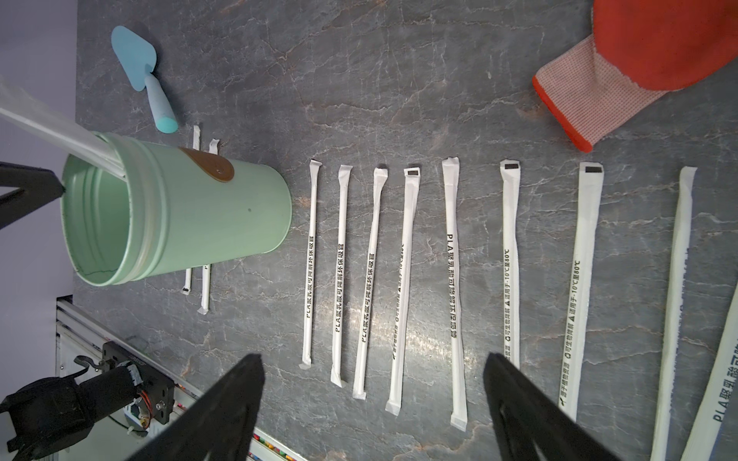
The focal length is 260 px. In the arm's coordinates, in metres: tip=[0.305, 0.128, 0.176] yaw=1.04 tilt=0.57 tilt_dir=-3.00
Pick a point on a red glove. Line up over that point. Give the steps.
Red glove: pixel (657, 45)
Going straight down, the gripper lands at: (436, 277)
Offset right in the picture: about 0.146 m
Offset up in the picture: about 0.162 m
Picture right, in the arm's axes = (cos(yaw), sin(yaw)) = (cos(1.04), sin(1.04)) = (0.506, 0.862)
Picture up, in the arm's axes = (-sin(yaw), cos(yaw)) = (-0.862, 0.506)
Move = offset right * picture right + offset up * picture up = 0.146 * (0.506, 0.862) + 0.162 * (-0.862, 0.506) = (-0.066, 0.208) m
New position = tip + move = (0.305, 0.128) + (-0.066, 0.208) = (0.239, 0.336) m
Distance to move = sqrt((-0.066)^2 + 0.208^2) = 0.218 m
Lined up already (within 0.02 m)? 0.218 >= 0.02, so no
